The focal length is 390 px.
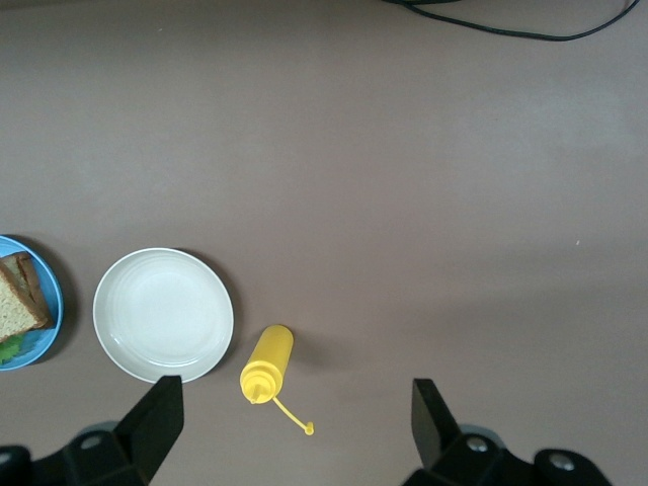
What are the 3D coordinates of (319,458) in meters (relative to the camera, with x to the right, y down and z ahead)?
(-0.011, 0.327, 0.596)

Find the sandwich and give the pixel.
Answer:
(16,300)

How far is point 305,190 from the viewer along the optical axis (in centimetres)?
54.2

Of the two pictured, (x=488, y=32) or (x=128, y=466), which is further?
(x=488, y=32)

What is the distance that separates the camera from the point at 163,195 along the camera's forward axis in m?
0.547

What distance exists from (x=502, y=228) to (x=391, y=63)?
27.1 cm

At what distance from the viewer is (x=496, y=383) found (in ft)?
1.882

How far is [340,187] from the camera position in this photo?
54.0cm

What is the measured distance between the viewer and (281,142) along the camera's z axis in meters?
0.534

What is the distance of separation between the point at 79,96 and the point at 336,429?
23.63 inches

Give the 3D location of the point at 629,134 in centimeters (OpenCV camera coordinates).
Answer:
(40.9, -14.9, 52.4)

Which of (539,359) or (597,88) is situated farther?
(539,359)

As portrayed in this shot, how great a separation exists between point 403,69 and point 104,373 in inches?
24.17

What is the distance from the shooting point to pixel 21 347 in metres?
0.572

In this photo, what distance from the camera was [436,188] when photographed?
0.538 meters

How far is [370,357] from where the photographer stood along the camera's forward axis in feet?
1.875

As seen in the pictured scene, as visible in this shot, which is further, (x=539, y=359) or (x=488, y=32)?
(x=539, y=359)

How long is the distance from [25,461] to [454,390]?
0.566 meters

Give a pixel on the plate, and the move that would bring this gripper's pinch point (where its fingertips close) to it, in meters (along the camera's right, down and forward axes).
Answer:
[52, 293], offset (-0.386, 0.010, 0.397)
